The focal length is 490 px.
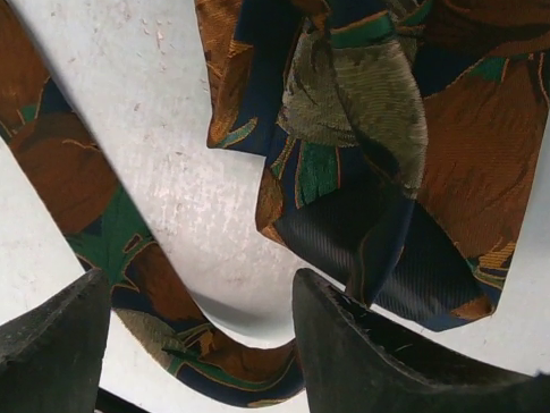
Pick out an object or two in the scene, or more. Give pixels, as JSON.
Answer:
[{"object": "brown tie", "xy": [465, 132]}]

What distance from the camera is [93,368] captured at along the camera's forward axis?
120 millimetres

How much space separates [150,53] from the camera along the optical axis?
0.621 ft

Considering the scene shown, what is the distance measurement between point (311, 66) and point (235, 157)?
0.169ft

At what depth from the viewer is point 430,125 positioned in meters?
0.156

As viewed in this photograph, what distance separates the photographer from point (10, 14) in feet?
0.643

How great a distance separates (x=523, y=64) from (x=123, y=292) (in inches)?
6.47

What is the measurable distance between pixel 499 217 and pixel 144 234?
13.8 centimetres

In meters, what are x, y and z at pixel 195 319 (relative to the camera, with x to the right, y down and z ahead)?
(-0.036, 0.050, 0.214)

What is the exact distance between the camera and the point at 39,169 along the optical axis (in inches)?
7.75

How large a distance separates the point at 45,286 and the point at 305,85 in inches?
6.98

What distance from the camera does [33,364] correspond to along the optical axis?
7.8 cm

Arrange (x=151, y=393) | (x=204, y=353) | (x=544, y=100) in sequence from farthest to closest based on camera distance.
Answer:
1. (x=151, y=393)
2. (x=204, y=353)
3. (x=544, y=100)

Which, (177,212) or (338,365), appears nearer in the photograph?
(338,365)

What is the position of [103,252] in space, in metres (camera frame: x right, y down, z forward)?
(-0.075, 0.020, 0.204)

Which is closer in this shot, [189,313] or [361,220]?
[361,220]

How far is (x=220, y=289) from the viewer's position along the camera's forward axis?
0.215 metres

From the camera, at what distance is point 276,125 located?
163 mm
